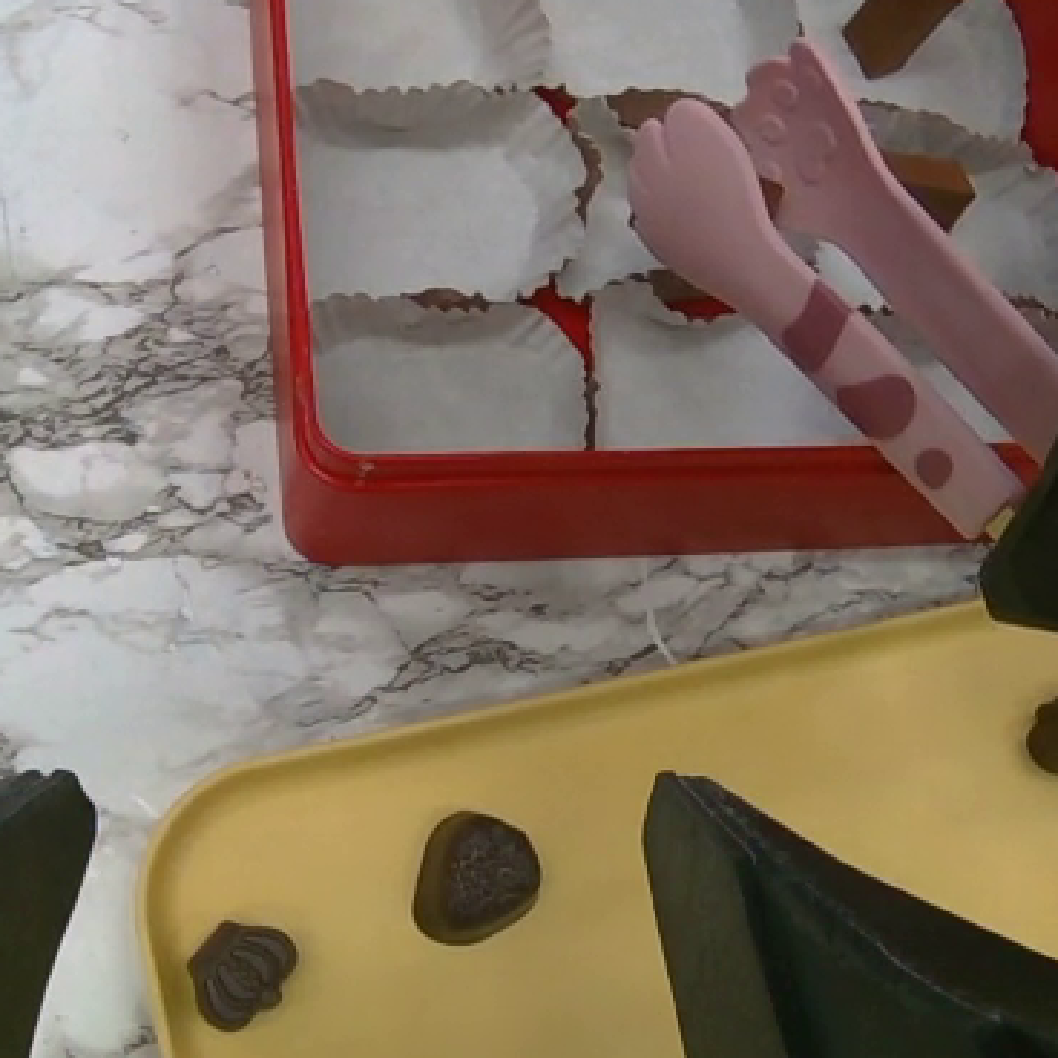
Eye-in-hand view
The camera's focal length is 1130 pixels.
If someone accidentally deleted half the image and the part of the red box at column 357, row 510 survived, which half went, right or left?
(A) left (B) right
B

From which side should air be blown at the red box at column 357, row 510 to move it away from the photo's middle, right or left?
(A) left (B) right
B

